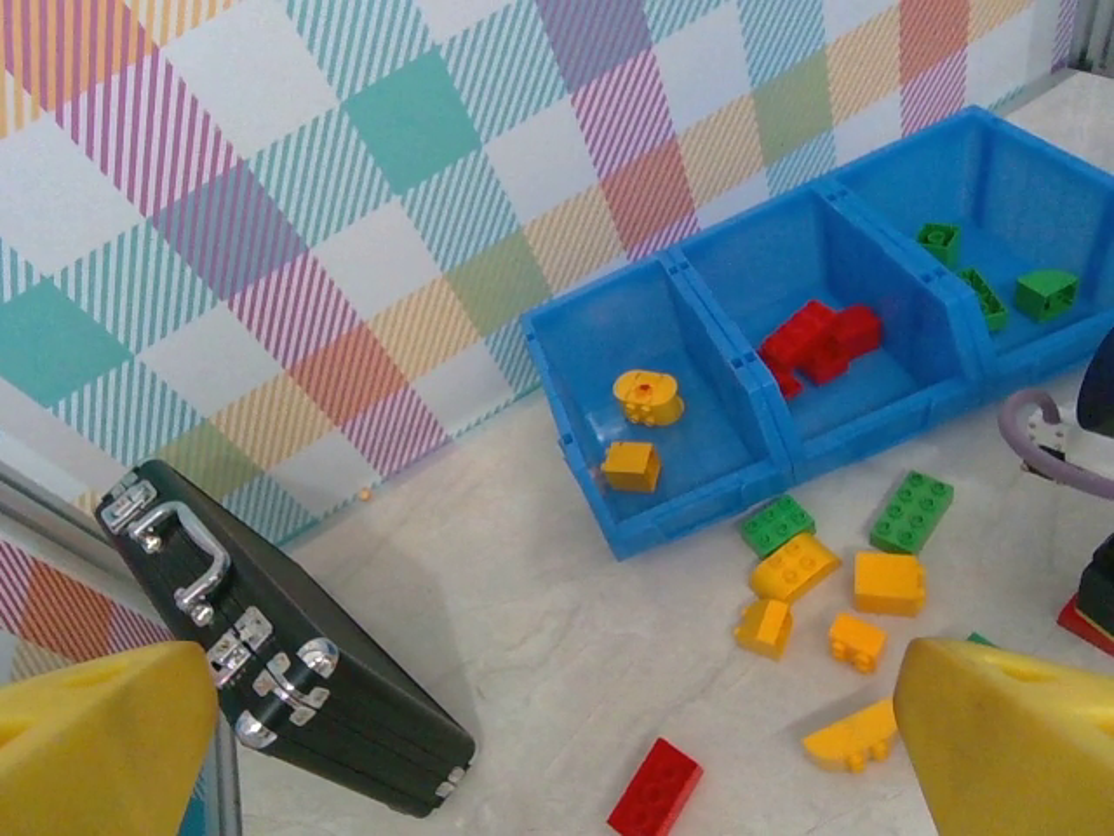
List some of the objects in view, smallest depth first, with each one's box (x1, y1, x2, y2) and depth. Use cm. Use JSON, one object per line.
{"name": "black case", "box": [96, 460, 475, 817], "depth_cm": 36.0}
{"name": "yellow toy brick", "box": [802, 698, 898, 773], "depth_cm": 41.0}
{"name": "red toy brick", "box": [607, 738, 703, 836], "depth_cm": 43.9}
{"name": "yellow toy brick", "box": [829, 613, 888, 674], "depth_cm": 44.3}
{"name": "yellow toy brick", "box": [855, 552, 926, 617], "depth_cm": 46.0}
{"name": "yellow toy brick", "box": [735, 599, 792, 660], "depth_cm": 47.0}
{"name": "green toy brick", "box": [870, 472, 954, 554], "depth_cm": 49.7}
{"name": "yellow toy brick", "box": [750, 533, 841, 604], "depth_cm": 50.2}
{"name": "green toy brick", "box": [740, 495, 816, 559], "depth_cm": 53.1}
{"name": "green toy brick", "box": [1015, 270, 1079, 322], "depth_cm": 54.9}
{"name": "green toy brick", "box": [959, 268, 1008, 333], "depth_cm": 57.4}
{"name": "yellow toy brick", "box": [602, 441, 661, 493], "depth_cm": 59.4}
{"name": "red toy brick", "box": [761, 300, 837, 369], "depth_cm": 59.6}
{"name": "red toy brick", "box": [834, 305, 882, 359], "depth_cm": 59.8}
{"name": "red toy brick", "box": [801, 343, 849, 387], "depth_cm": 60.0}
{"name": "green toy brick", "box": [917, 223, 961, 270], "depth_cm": 61.7}
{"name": "yellow toy brick", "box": [613, 369, 684, 427], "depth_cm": 63.7}

